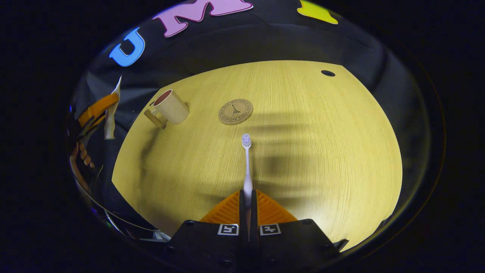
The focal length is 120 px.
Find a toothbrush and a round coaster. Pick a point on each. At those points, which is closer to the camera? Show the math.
Toothbrush: at (246, 139), depth ≈ 19.5 cm
Round coaster: at (236, 110), depth ≈ 30.1 cm
Depths: 19.5 < 30.1
Closer: toothbrush
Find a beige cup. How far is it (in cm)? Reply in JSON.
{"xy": [169, 105], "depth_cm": 28.8}
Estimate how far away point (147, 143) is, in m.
0.351
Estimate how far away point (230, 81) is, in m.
0.402
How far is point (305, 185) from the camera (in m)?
0.171
